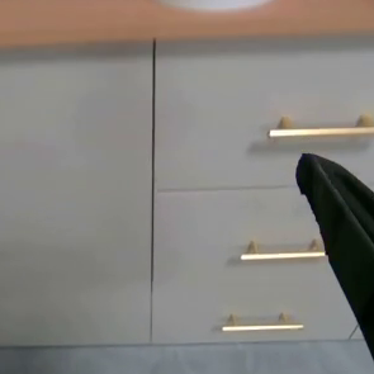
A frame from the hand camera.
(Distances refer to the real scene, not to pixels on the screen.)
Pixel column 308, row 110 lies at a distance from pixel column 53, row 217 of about 13 in.
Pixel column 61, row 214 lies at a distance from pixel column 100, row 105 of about 7 in.
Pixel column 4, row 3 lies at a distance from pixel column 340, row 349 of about 35 in.
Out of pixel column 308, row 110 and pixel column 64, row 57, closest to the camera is pixel column 64, row 57.
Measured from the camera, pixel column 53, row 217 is 22 in away.
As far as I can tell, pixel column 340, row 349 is 36 in from the camera.
